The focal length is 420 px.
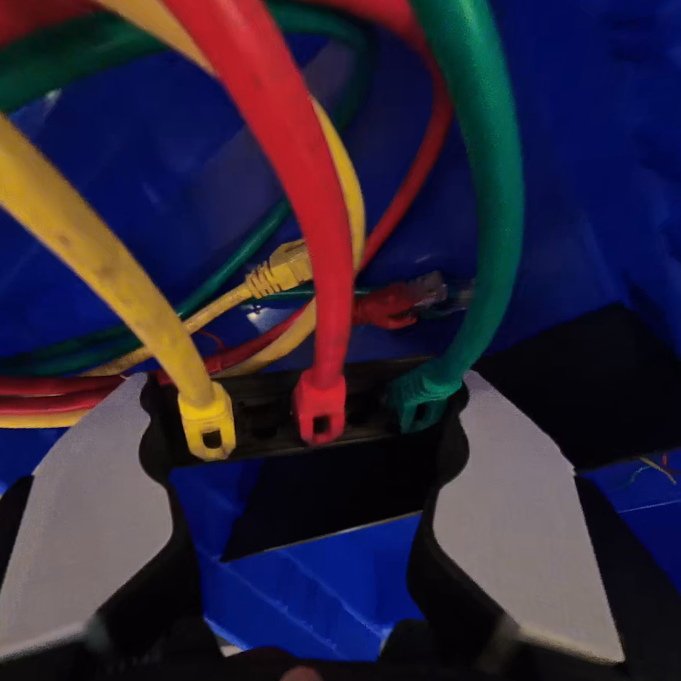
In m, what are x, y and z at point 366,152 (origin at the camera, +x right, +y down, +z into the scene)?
(0.008, -0.063, 0.160)

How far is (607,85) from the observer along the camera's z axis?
107 millimetres

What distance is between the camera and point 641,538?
0.22m

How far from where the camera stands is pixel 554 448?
94mm

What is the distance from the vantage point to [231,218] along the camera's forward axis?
0.18 meters

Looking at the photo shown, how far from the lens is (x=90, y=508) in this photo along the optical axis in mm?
70

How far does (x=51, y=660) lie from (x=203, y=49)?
0.07m

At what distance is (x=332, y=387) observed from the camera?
0.09 meters

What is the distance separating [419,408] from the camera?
0.12 meters

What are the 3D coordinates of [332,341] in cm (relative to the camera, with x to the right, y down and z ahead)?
(-0.2, 0.1, 7.9)

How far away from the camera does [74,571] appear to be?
2.29 inches

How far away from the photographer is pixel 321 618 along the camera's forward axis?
0.734 feet

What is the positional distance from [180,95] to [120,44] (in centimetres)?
5.5

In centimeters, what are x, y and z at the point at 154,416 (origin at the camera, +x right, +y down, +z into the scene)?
(-4.6, 1.9, 9.9)

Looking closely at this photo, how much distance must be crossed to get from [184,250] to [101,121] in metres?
0.10
